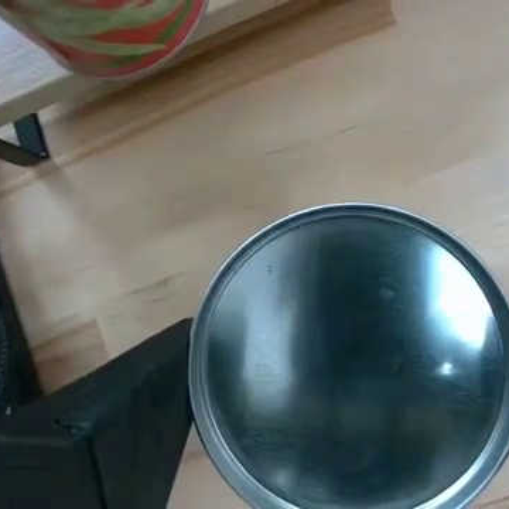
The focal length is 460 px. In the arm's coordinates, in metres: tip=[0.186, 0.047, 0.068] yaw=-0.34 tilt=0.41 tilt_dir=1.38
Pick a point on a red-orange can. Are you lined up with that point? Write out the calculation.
Red-orange can: at (109, 37)
Spot straight below the gripper: (346, 338)
Error right in the image ≈ -0.069 m
Error up in the image ≈ 0.087 m
Image right, in the arm's axes = (cos(yaw), sin(yaw)) = (cos(-0.34), sin(-0.34)) = (0.943, -0.333)
Image up, in the arm's axes = (-sin(yaw), cos(yaw)) = (0.333, 0.943)
Move = error right × image right + error up × image up = -0.069 × (0.943, -0.333) + 0.087 × (0.333, 0.943) = (-0.036, 0.105) m
New position = tip + move = (0.186, 0.047) + (-0.036, 0.105) = (0.150, 0.152) m
Distance to move = √((-0.036)² + 0.105²) = 0.111 m
Lined up (within 0.02 m)? 0.111 ≥ 0.02, so no
